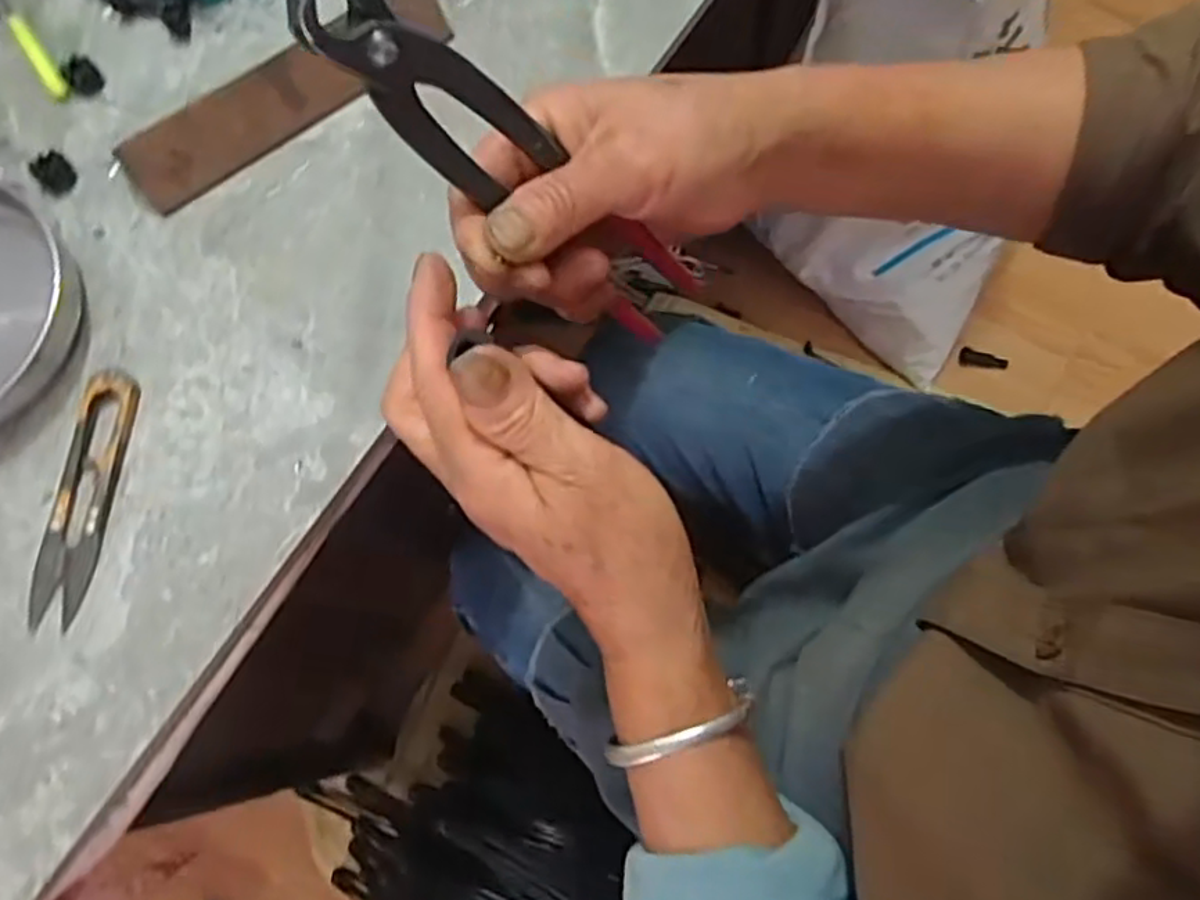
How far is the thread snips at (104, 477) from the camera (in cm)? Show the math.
Edges: (111, 370), (36, 629)
Physical span ≈ 12.2 cm
Span in the image = sqrt((111 - 36)^2 + (629 - 370)^2) = 270 px
Focal length ≈ 810 px
Distance = focal length * physical span / span in the image = 810 * 12.2 / 270 = 36.6 cm
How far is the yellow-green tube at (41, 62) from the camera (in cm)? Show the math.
Edges: (11, 11), (65, 100)
Physical span ≈ 5.6 cm
Span in the image = sqrt((65 - 11)^2 + (100 - 11)^2) = 104 px
Distance = focal length * physical span / span in the image = 810 * 5.6 / 104 = 43.6 cm
